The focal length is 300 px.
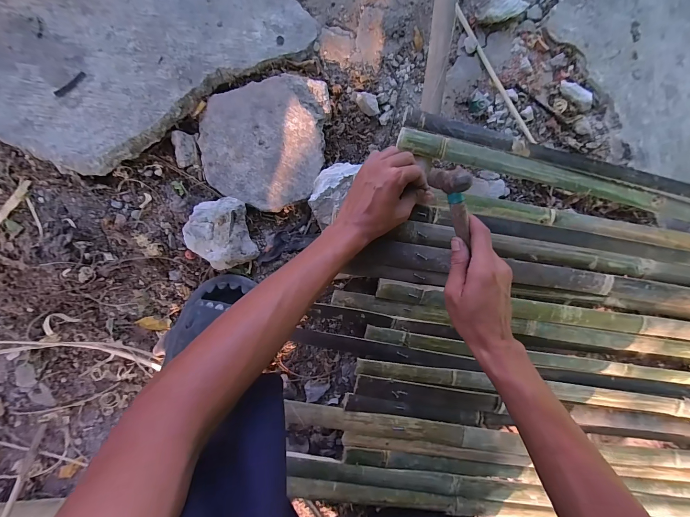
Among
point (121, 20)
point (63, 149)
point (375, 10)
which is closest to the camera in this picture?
point (63, 149)

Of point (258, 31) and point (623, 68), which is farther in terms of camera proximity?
point (623, 68)

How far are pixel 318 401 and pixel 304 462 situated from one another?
8.9 centimetres

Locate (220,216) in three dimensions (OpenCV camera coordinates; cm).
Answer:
(-18.1, -6.1, 43.3)

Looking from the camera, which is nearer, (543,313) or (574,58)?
(543,313)

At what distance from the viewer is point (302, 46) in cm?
49.0

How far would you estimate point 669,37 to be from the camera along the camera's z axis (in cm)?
54.9

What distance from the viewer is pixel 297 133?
0.47 m

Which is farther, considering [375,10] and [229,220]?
[375,10]

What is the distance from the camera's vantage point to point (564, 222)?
0.48m

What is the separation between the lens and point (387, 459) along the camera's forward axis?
476 mm

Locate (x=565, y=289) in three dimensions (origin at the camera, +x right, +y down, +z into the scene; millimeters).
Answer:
(348, 49, 472)

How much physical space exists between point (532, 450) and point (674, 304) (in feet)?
1.33

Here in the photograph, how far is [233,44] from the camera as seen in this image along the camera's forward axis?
1.554ft

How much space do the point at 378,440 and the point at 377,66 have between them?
61.9cm

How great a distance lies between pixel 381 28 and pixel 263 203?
363 millimetres

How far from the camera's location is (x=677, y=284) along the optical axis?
1.645 ft

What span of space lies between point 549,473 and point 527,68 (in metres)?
0.61

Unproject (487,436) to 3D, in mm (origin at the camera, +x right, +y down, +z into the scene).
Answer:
(231, 289, 484)

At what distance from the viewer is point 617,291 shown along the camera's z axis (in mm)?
476

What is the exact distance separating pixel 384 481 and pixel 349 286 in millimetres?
317

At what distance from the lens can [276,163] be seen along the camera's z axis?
0.47 metres

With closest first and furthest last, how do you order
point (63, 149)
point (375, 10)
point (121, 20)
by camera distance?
point (63, 149), point (121, 20), point (375, 10)
